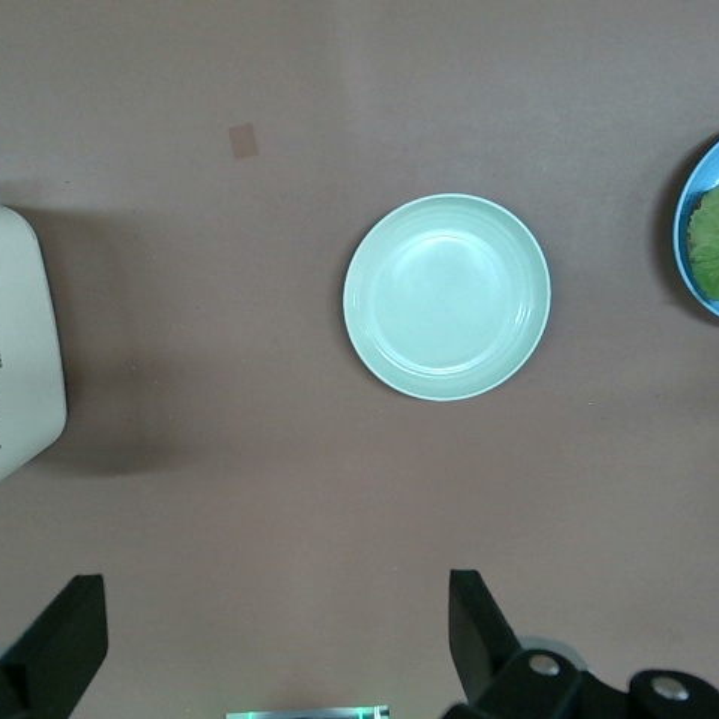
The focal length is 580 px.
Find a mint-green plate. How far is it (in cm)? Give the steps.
Position in the image: (448, 277)
Edges: (372, 371), (522, 222)
Size in pixels = √((522 - 372)² + (371 - 222)²) = 211 px
True size ≈ 20.0 cm
Depth = focal length × true size / size in pixels = 580 × 20.0 / 211 = 55.0 cm
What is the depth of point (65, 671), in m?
0.125
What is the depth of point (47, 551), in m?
0.648
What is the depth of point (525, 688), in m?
0.098
